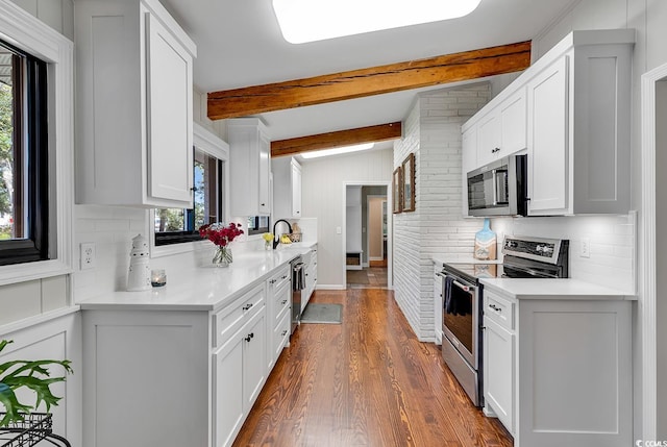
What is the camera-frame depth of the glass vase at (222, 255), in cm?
309.2
